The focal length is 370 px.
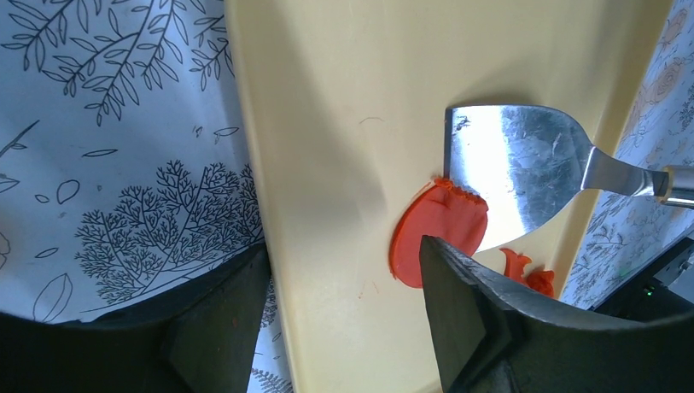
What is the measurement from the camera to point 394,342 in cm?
22.3

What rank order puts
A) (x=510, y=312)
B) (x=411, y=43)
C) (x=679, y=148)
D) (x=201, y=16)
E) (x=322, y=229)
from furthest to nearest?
(x=679, y=148) > (x=322, y=229) > (x=411, y=43) > (x=201, y=16) > (x=510, y=312)

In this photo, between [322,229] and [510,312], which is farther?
[322,229]

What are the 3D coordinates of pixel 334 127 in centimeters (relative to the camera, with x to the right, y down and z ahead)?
(-0.5, -2.6, 13.9)

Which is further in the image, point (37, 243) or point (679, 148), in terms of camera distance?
point (679, 148)

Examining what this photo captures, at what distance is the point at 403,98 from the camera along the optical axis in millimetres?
147

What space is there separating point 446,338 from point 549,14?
0.149 m

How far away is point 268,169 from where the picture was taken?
0.134m

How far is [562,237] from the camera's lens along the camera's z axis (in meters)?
0.269

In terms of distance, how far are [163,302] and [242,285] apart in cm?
3.1

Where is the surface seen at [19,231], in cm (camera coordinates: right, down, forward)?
(-9.7, 1.0, 10.8)

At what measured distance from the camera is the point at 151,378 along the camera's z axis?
2.44 inches

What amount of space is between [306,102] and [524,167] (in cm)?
12.0

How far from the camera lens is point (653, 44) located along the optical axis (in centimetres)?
20.5

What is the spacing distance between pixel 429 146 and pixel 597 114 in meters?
0.128

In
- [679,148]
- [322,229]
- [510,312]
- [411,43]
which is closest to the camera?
[510,312]

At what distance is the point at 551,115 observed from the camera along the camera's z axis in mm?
172

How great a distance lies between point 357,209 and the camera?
0.163 metres

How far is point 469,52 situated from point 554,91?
0.068m

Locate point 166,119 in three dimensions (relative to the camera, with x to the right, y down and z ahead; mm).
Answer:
(-56, -24, 113)

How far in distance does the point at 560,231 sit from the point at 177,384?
0.889 ft

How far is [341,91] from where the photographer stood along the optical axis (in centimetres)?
13.3

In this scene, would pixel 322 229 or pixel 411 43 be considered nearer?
pixel 411 43
